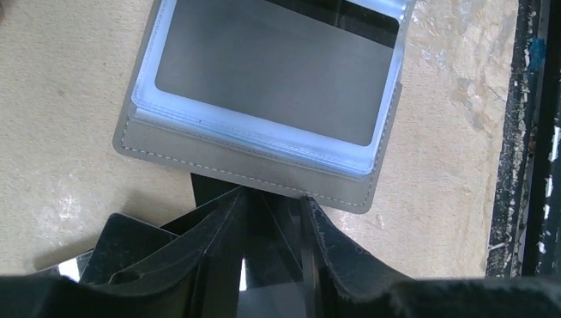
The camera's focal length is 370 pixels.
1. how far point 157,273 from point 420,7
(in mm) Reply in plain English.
About 155 millimetres.
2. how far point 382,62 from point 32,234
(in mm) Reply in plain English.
About 159 millimetres.
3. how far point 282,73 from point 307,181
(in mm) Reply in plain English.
About 43 millimetres.
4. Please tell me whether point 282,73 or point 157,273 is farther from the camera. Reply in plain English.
Point 282,73 is the more distant one.
